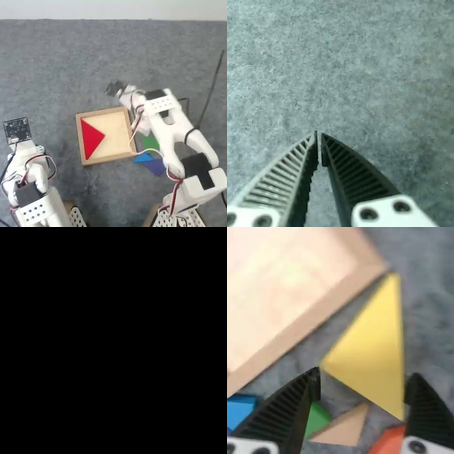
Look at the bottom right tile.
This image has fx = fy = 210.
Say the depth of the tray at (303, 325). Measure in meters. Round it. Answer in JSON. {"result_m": 0.12}
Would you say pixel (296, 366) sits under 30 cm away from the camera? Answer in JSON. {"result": true}
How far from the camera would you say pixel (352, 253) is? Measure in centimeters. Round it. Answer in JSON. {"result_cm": 11}
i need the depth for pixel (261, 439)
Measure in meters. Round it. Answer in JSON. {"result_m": 0.08}
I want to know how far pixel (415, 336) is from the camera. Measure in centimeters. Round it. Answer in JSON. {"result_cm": 14}
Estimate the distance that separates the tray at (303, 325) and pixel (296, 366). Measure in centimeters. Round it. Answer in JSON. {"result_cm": 3}
